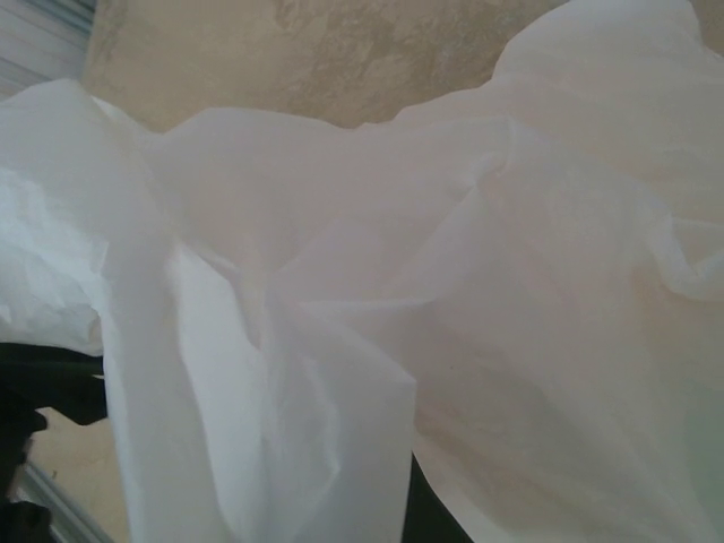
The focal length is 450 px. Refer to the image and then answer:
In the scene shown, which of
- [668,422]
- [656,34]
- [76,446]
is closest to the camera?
[668,422]

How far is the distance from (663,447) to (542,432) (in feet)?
0.159

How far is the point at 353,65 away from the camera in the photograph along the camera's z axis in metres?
0.345

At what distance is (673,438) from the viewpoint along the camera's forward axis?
0.191m

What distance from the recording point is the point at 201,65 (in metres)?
0.480

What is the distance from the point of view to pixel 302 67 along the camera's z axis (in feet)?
1.248

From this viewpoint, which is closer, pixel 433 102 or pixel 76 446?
pixel 433 102

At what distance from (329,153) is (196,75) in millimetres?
284

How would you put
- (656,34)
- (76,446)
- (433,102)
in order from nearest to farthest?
1. (656,34)
2. (433,102)
3. (76,446)

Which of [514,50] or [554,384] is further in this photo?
[514,50]

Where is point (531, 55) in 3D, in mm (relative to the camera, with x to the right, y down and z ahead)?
(96, -119, 247)

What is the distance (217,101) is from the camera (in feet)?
1.479

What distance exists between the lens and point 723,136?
0.665 ft

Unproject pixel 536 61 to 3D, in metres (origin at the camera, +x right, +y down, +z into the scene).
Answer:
(0.098, -0.115, 0.245)

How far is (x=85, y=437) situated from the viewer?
1.677 feet

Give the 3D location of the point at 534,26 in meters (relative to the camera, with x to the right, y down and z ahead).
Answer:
(0.099, -0.137, 0.250)

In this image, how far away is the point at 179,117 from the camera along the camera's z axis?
49.1cm

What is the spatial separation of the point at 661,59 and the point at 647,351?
14.4 centimetres

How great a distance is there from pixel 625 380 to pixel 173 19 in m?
0.596

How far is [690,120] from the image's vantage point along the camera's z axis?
0.210 m

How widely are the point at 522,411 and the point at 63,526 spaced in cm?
53.9

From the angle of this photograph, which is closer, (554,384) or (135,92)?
(554,384)

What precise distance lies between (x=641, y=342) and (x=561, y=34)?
0.167 meters
